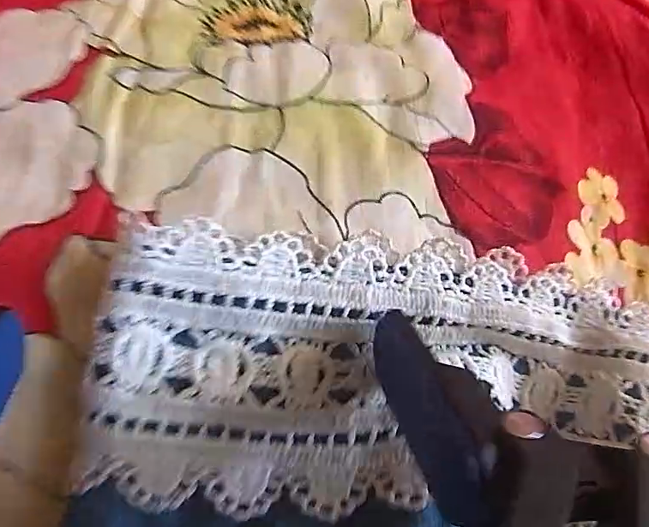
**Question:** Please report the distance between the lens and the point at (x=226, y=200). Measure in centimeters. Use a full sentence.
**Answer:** The camera sees the point at (x=226, y=200) at a depth of 14.6 cm.

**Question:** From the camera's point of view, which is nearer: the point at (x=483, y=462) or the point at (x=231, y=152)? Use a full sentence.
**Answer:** In this photo, of the point at (x=483, y=462) and the point at (x=231, y=152), the one closer to the camera is the point at (x=483, y=462).

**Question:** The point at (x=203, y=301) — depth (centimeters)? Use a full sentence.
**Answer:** The distance from the camera to the point at (x=203, y=301) is 12.0 cm.

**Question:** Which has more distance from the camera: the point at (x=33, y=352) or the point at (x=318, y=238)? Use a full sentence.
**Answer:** Of the point at (x=318, y=238) and the point at (x=33, y=352), the more remote from the camera is the point at (x=318, y=238).

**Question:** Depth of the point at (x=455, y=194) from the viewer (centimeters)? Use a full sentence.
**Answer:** Relative to the camera, the point at (x=455, y=194) sits at a depth of 16.3 cm.

